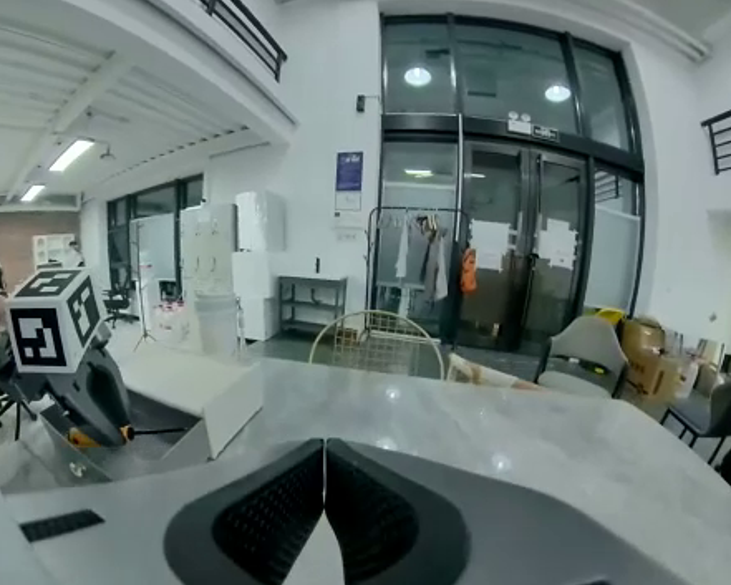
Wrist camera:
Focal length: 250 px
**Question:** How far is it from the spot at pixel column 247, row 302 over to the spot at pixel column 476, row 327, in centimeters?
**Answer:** around 273.1 cm

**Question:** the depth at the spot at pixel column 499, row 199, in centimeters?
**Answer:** around 276.0 cm

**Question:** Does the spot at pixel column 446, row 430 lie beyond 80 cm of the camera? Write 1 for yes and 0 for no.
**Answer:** 0

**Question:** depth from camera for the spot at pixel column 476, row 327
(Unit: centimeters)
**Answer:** around 299.3 cm

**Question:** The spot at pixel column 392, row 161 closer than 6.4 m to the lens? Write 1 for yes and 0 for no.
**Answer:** 1

